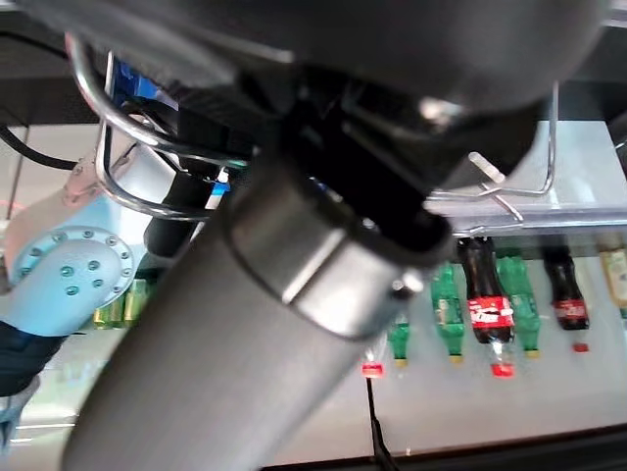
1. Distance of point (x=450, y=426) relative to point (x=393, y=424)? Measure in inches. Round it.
Approx. 5 inches.
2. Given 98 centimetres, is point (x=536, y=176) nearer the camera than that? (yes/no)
Yes.
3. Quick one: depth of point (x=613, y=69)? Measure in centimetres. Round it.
Approx. 64 centimetres.
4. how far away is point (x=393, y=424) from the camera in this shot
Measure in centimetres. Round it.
Approx. 61 centimetres.
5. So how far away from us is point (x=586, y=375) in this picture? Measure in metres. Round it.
Approx. 0.64 metres.
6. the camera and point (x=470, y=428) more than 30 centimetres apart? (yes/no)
Yes.
